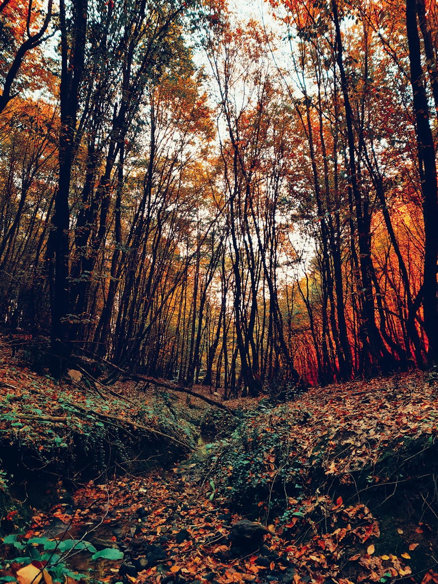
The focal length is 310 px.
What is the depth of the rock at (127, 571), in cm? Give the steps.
Opposite edges: (118, 571), (137, 571)
Physical size ≈ 16.7 cm
Size in pixels = 137 - 118 = 19 px
Distance = focal length * physical size / size in pixels = 310 * 16.7 / 19 = 272.5 cm
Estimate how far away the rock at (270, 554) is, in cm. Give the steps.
Opposite edges: (259, 547), (277, 558)
Physical size ≈ 19.7 cm
Size in pixels = sqrt((277 - 259)^2 + (558 - 547)^2) = 21 px
Distance = focal length * physical size / size in pixels = 310 * 19.7 / 21 = 290.8 cm
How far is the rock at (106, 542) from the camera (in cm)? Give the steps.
Opposite edges: (89, 541), (117, 545)
Physical size ≈ 29.4 cm
Size in pixels = sqrt((117 - 89)^2 + (545 - 541)^2) = 28 px
Distance = focal length * physical size / size in pixels = 310 * 29.4 / 28 = 325.5 cm
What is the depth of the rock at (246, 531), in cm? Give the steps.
Opposite edges: (229, 533), (268, 533)
Physical size ≈ 38.5 cm
Size in pixels = 268 - 229 = 39 px
Distance = focal length * physical size / size in pixels = 310 * 38.5 / 39 = 306.0 cm
